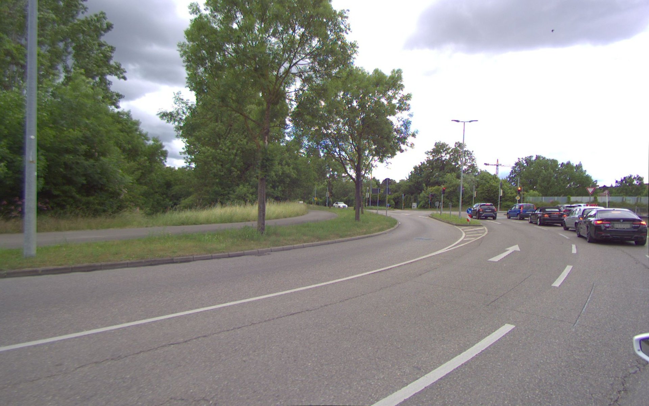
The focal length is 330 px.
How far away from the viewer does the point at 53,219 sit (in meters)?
12.5

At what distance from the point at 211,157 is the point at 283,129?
27.2 metres

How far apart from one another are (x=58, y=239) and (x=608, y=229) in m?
19.6

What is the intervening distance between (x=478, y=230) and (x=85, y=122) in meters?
19.5

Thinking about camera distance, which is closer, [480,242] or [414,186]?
[480,242]

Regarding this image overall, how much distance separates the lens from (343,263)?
8402 millimetres

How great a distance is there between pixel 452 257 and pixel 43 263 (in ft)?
32.1

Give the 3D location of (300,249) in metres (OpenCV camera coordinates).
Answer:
(-0.83, 1.35, 10.56)

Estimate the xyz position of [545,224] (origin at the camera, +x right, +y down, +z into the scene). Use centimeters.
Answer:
(1570, 129, 2390)

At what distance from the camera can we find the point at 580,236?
15903mm

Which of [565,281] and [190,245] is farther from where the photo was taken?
[190,245]

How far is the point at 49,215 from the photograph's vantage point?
12.8 metres

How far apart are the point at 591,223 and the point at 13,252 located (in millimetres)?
19434

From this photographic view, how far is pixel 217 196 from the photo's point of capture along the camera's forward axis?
39323 millimetres

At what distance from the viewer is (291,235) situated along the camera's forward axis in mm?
12582

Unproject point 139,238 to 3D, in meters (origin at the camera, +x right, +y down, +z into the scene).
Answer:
(-5.63, 0.94, 9.99)

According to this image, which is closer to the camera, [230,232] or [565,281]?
[565,281]

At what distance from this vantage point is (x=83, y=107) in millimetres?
13698

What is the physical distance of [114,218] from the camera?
15.0 m

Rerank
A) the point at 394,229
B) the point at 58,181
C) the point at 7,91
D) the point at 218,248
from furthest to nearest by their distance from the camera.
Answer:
the point at 394,229 → the point at 58,181 → the point at 7,91 → the point at 218,248

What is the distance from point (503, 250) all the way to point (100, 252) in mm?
11540

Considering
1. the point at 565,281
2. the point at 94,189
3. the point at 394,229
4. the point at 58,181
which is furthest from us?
the point at 394,229

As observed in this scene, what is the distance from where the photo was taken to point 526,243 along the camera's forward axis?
1276cm
